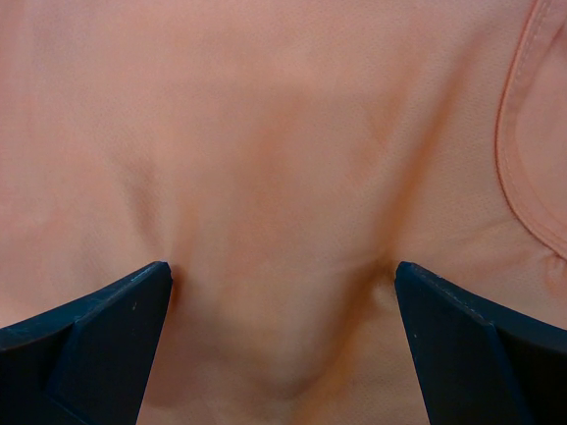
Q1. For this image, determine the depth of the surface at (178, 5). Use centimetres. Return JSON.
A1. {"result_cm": 14.8}

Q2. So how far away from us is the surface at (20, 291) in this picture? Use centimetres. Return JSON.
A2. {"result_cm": 16.4}

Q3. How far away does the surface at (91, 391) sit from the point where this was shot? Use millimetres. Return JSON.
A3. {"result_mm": 90}

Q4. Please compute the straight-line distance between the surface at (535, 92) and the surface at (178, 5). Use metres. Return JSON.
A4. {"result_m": 0.137}

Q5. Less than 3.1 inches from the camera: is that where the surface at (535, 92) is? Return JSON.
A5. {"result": false}

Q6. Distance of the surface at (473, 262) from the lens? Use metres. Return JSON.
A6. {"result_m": 0.145}

